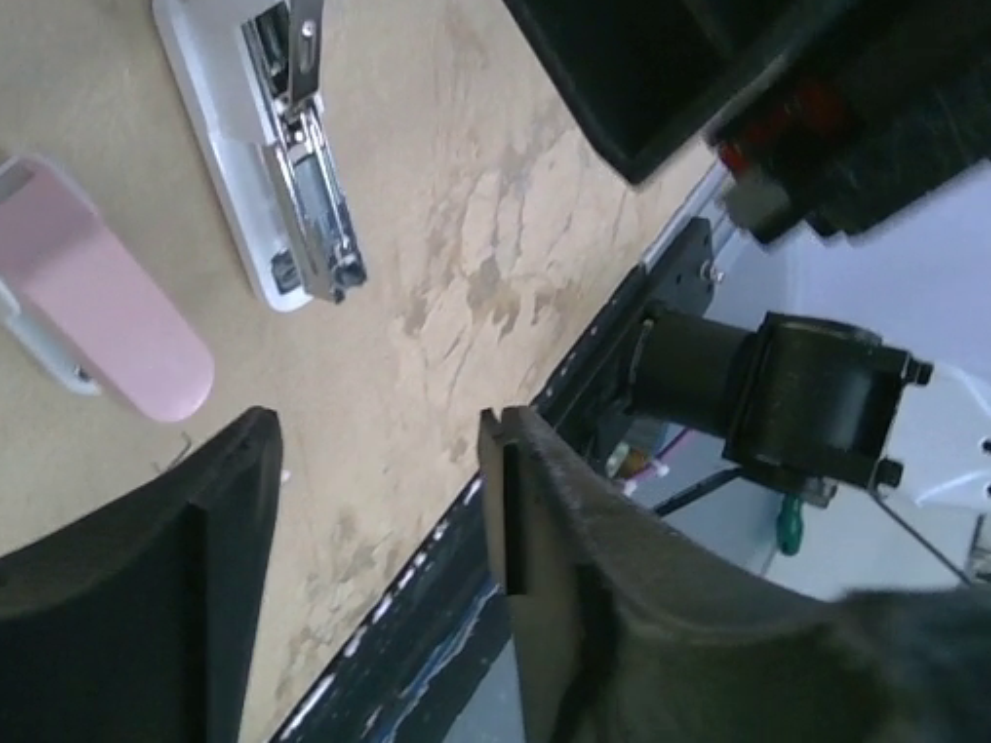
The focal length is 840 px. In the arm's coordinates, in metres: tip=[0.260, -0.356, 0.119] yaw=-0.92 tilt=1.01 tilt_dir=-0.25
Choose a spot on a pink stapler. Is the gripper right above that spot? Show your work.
Pink stapler: at (20, 236)
Where the gripper would land: (176, 343)
Offset right in the picture ~ -0.026 m
Offset up in the picture ~ 0.027 m
Picture right, in the arm's axes = (cos(yaw), sin(yaw)) = (cos(-0.92), sin(-0.92)) = (0.606, -0.796)
Picture up, in the arm's axes = (-sin(yaw), cos(yaw)) = (0.796, 0.606)
Move = offset right * picture right + offset up * picture up = -0.026 * (0.606, -0.796) + 0.027 * (0.796, 0.606) = (0.006, 0.037) m
New position = tip + move = (0.260, -0.356) + (0.006, 0.037) = (0.266, -0.319) m
Distance to move = sqrt(0.006**2 + 0.037**2) = 0.037 m
Lined up (within 0.02 m)? 0.037 >= 0.02, so no
